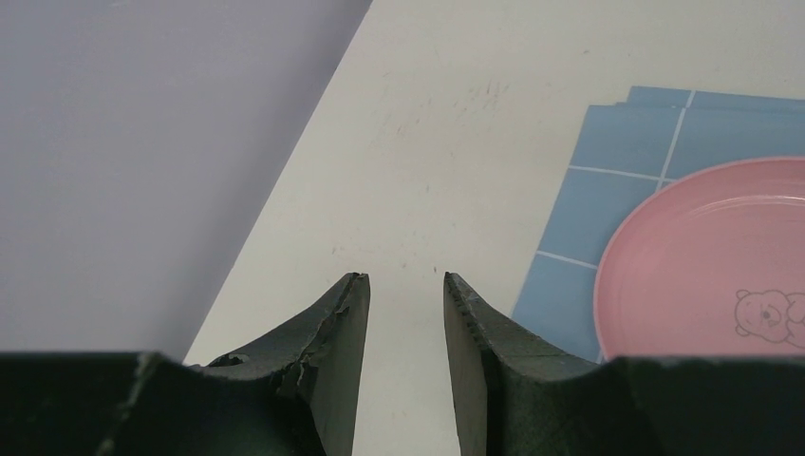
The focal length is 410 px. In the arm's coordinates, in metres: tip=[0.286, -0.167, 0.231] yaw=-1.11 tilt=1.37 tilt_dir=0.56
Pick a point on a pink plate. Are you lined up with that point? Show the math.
Pink plate: at (700, 280)
Spot straight below the gripper: (527, 368)
Offset right in the image ≈ 0.128 m
Offset up in the image ≈ 0.046 m
Image right, in the arm's axes = (cos(yaw), sin(yaw)) = (cos(-1.11), sin(-1.11)) = (0.445, -0.896)
Image up, in the arm's axes = (-sin(yaw), cos(yaw)) = (0.896, 0.445)
Move = offset right × image right + offset up × image up = 0.128 × (0.445, -0.896) + 0.046 × (0.896, 0.445) = (0.098, -0.094) m
New position = tip + move = (0.286, -0.167) + (0.098, -0.094) = (0.384, -0.261) m
Distance to move = √(0.098² + (-0.094)²) = 0.136 m
Lined up (within 0.02 m)? 0.136 ≥ 0.02, so no
